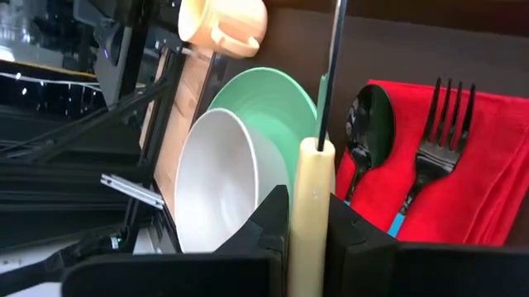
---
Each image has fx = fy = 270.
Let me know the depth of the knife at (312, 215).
Looks like 68 mm.
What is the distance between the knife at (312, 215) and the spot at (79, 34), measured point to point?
About 4044 mm.
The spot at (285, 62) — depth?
About 312 mm.
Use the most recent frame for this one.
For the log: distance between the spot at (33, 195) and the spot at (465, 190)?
About 3080 mm.
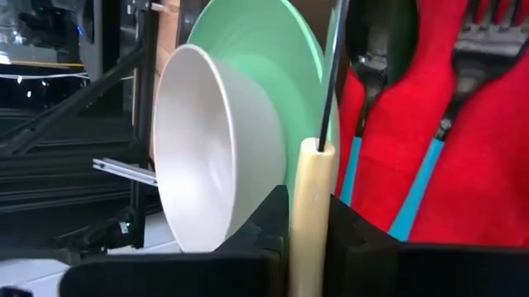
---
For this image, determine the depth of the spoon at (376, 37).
Depth: 135 mm.
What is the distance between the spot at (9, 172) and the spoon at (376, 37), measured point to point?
Approximately 620 mm.
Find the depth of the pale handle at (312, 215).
Close to 69 mm.
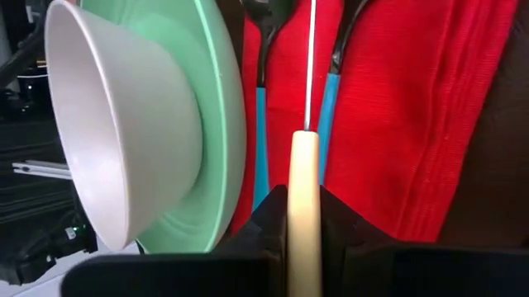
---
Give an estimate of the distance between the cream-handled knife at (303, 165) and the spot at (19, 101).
I'd say 3832 mm.
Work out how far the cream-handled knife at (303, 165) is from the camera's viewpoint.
89 mm from the camera.
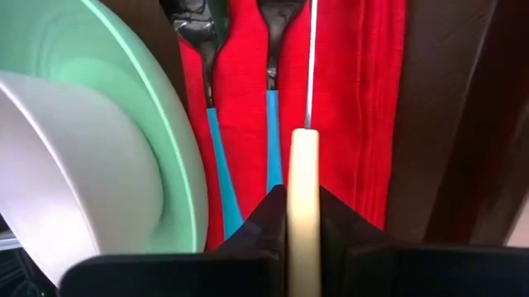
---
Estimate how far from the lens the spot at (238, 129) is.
The depth is 151 mm.
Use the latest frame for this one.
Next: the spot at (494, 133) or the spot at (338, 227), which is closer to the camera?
Looks like the spot at (338, 227).
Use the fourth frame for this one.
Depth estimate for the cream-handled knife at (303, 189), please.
Depth: 85 mm.
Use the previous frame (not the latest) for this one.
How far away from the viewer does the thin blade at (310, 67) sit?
That's 123 mm.
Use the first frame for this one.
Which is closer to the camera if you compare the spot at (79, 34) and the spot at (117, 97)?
The closer one is the spot at (117, 97).
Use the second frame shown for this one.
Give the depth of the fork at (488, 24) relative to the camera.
It's about 111 mm away.
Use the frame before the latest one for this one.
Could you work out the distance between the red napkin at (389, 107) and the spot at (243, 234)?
About 74 mm apart.
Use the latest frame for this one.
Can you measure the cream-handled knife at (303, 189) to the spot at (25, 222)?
Just about 266 mm.
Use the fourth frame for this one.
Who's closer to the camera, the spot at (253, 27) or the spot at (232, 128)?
That's the spot at (253, 27).
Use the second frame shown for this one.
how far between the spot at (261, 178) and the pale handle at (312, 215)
Around 111 mm, point to point.
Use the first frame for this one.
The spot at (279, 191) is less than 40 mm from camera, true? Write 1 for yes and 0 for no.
0
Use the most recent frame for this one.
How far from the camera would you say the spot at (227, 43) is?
I'd say 137 mm.
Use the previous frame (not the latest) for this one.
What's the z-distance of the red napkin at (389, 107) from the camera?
Roughly 103 mm.
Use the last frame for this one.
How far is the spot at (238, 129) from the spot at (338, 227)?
96 mm or so.
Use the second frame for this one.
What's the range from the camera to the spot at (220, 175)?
The depth is 289 mm.
